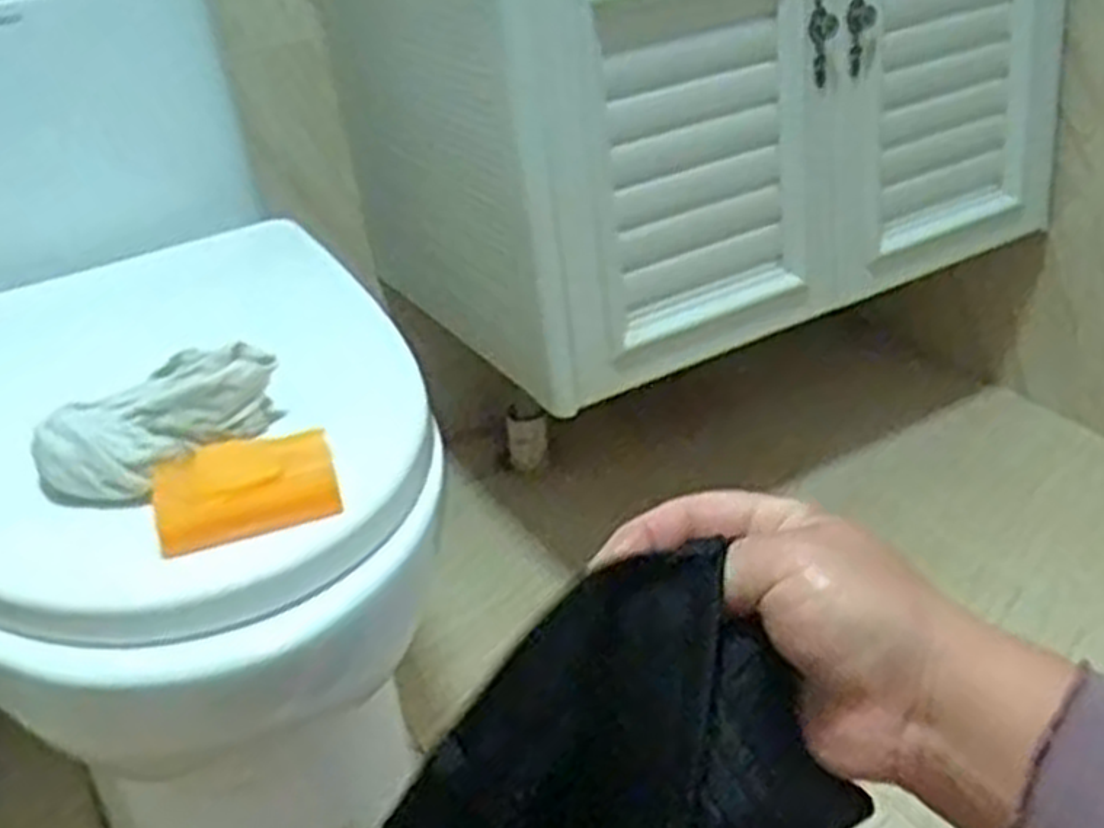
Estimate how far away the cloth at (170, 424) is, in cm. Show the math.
Edges: (37, 474), (277, 363)
Real size ≈ 16.1 cm
Size in pixels = √((277 − 37)² + (474 − 363)²) = 264 px
Focal length ≈ 1150 px
Distance = focal length × real size / size in pixels = 1150 × 16.1 / 264 = 70.1 cm
